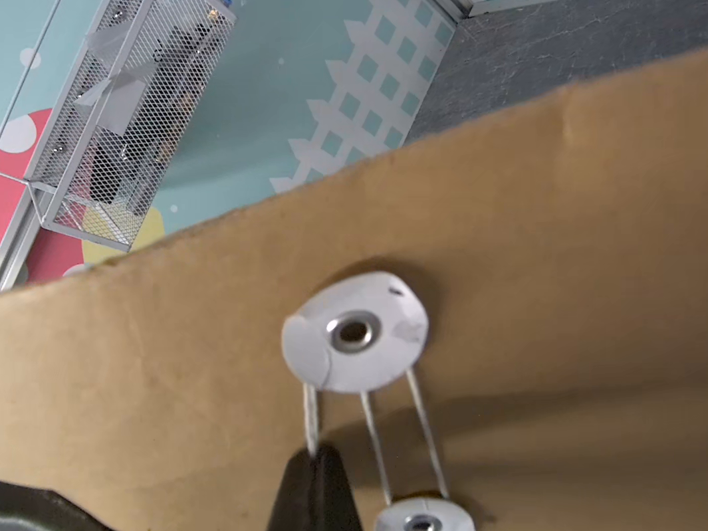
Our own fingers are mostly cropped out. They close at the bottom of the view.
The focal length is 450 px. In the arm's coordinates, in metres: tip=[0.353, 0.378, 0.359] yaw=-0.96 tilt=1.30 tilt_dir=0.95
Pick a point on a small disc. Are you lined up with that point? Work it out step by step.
Small disc: at (424, 527)
Spot straight below the gripper: (363, 501)
Gap right in the image ≈ 0.007 m
Gap up in the image ≈ -0.005 m
Image right, in the arm's axes = (cos(yaw), sin(yaw)) = (cos(-0.96), sin(-0.96)) = (0.574, -0.819)
Image up, in the arm's axes = (-sin(yaw), cos(yaw)) = (0.819, 0.574)
Move = gap right × image right + gap up × image up = 0.007 × (0.574, -0.819) + (-0.005) × (0.819, 0.574) = (0.000, -0.009) m
Target = tip + move = (0.353, 0.378) + (0.000, -0.009) = (0.353, 0.369) m
Length of the move = √(0.000² + (-0.009)²) = 0.009 m
Lined up (within 0.02 m)? 0.009 < 0.02, so yes
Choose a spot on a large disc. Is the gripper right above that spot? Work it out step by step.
Large disc: at (354, 331)
Spot straight below the gripper: (363, 501)
Gap right in the image ≈ 0.032 m (measured in the arm's xy plane; from this camera angle, the point appears left of the landing spot)
Gap up in the image ≈ 0.016 m
Image right, in the arm's axes = (cos(yaw), sin(yaw)) = (cos(-0.96), sin(-0.96)) = (0.574, -0.819)
Image up, in the arm's axes = (-sin(yaw), cos(yaw)) = (0.819, 0.574)
Move = gap right × image right + gap up × image up = 0.032 × (0.574, -0.819) + 0.016 × (0.819, 0.574) = (0.031, -0.017) m
Target = tip + move = (0.353, 0.378) + (0.031, -0.017) = (0.384, 0.361) m
Length of the move = √(0.031² + (-0.017)²) = 0.035 m
Lined up (within 0.02 m)? 0.035 ≥ 0.02, so no
